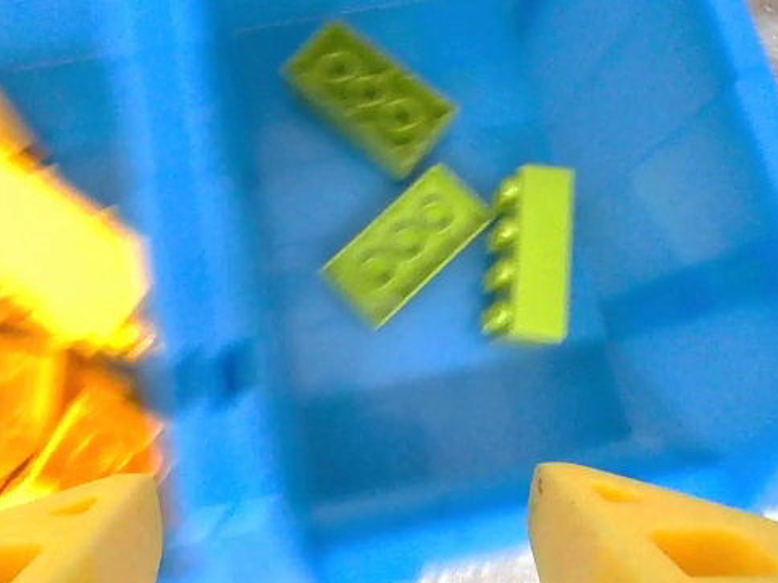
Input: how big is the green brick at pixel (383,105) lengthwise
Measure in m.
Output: 0.067
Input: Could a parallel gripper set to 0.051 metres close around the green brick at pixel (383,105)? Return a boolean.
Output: true
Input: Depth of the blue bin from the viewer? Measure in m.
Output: 0.241
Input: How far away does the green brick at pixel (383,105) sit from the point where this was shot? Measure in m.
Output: 0.254
